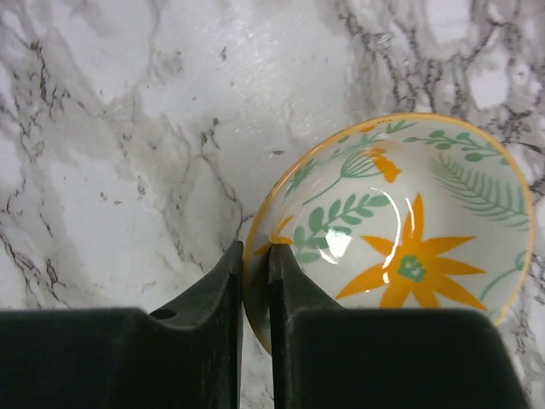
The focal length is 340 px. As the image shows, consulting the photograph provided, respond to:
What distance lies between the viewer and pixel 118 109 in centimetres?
16.7

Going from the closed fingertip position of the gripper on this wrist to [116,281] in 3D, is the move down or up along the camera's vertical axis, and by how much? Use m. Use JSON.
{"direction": "down", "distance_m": 0.024}

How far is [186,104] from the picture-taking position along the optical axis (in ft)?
0.554

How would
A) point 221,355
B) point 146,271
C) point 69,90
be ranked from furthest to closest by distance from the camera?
point 146,271 → point 69,90 → point 221,355

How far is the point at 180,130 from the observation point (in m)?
0.171

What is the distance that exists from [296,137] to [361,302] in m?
0.089

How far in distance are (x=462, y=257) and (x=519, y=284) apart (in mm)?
23

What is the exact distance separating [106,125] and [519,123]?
219 millimetres

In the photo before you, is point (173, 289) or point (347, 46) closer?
point (347, 46)

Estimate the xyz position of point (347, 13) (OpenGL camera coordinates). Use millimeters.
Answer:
(37, 96, -165)

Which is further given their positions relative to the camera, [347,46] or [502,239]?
[347,46]

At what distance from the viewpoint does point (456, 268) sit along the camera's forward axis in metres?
0.154

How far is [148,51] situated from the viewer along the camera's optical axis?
16.3 centimetres

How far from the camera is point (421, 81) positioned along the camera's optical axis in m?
0.173

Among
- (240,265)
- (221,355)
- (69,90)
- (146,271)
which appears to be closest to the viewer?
(221,355)

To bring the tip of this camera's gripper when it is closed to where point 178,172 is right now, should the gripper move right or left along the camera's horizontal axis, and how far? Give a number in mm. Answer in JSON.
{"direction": "left", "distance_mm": 43}

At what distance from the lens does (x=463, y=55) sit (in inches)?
6.77

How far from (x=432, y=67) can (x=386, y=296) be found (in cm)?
11.9

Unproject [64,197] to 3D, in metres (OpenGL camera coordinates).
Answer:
(-0.110, 0.005, -0.175)

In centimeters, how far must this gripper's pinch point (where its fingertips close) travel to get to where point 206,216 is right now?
4.5

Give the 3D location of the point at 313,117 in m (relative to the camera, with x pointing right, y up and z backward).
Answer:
(0.021, 0.046, -0.174)

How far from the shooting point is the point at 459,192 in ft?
0.490

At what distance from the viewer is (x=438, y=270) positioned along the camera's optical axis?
0.517 ft

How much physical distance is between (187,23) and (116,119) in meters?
0.059

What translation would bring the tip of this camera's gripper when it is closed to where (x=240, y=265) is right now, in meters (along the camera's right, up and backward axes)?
(-0.005, -0.002, 0.032)

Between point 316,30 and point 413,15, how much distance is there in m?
0.050
